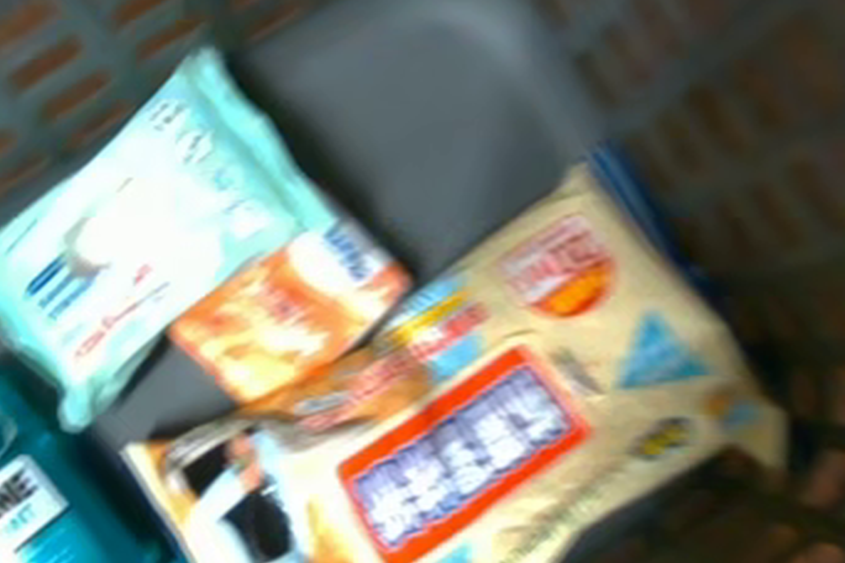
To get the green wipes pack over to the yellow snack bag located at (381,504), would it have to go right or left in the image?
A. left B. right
B
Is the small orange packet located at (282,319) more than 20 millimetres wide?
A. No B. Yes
B
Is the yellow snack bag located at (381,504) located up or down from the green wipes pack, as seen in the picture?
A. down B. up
A
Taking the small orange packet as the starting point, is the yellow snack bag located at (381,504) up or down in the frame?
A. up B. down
B
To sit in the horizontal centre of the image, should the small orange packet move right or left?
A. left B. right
B
